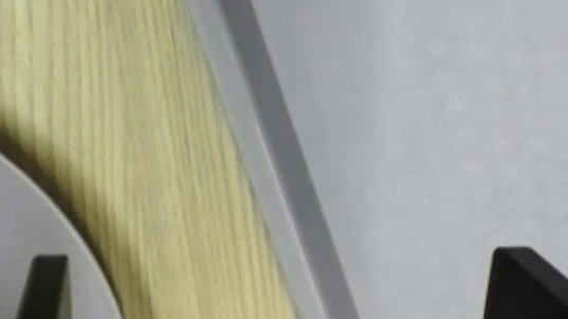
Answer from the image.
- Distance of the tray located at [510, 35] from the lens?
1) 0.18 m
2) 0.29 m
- 2)
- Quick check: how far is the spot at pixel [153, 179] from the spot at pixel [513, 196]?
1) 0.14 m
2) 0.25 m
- 1)
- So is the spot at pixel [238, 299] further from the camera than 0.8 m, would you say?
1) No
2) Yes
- 1)
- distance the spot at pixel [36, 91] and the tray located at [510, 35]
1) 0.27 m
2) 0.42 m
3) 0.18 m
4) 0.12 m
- 3)
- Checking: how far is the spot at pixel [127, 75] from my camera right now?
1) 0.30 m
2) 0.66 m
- 1)
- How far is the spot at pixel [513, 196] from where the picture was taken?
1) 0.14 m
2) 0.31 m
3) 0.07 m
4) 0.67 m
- 2)
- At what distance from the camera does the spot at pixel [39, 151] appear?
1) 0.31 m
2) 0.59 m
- 1)
